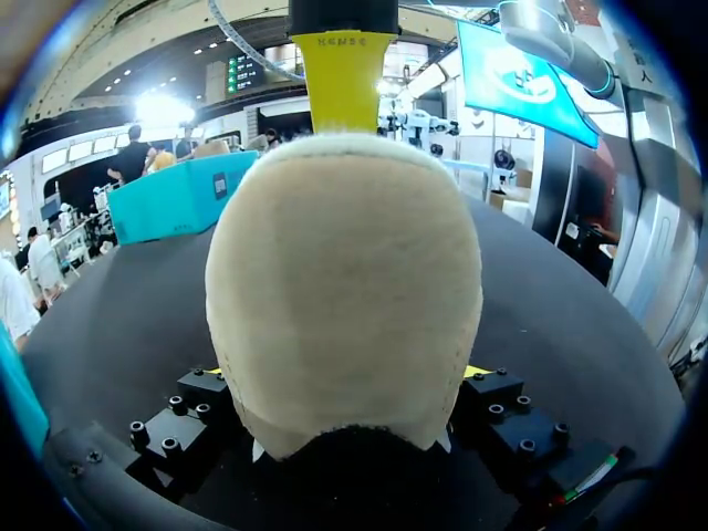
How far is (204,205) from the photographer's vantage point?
36.8 centimetres

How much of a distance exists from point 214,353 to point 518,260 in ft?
1.147

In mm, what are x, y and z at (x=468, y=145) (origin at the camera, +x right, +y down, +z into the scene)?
(2257, -2429, 3642)

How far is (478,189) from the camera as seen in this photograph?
3355 millimetres

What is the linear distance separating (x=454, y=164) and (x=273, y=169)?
2.485m

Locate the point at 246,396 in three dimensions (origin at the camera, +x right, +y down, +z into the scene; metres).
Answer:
(-0.028, 0.033, 0.050)

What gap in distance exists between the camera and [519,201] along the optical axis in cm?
156.7

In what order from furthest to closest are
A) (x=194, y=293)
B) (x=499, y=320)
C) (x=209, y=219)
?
(x=209, y=219) → (x=194, y=293) → (x=499, y=320)

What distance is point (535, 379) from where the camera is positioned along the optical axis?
109mm

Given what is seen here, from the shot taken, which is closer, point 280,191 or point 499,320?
point 280,191

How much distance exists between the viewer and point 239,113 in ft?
13.537

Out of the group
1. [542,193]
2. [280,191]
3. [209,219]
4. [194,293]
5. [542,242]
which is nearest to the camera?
[280,191]

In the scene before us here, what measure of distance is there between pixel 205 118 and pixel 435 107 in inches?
211.04

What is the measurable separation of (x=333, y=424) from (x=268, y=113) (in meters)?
5.996

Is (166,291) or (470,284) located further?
(166,291)

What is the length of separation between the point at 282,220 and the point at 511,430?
0.077m

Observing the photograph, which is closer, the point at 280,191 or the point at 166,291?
the point at 280,191

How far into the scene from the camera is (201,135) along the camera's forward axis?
13.092 ft

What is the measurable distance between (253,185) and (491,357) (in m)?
0.167

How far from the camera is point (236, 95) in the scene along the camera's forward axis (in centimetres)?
382.0

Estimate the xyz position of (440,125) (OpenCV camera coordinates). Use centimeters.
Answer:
(113.6, -185.4, 240.6)

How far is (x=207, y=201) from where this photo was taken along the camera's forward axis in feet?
1.243

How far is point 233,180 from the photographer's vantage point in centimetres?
48.0
